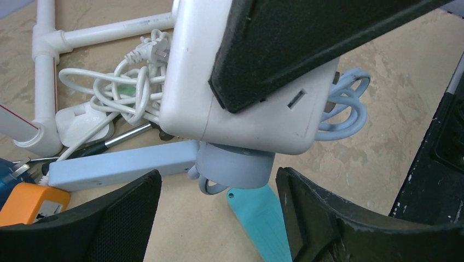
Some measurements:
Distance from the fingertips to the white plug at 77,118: 26.2 centimeters.
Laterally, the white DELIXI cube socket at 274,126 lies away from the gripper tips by 2.1 centimeters right.
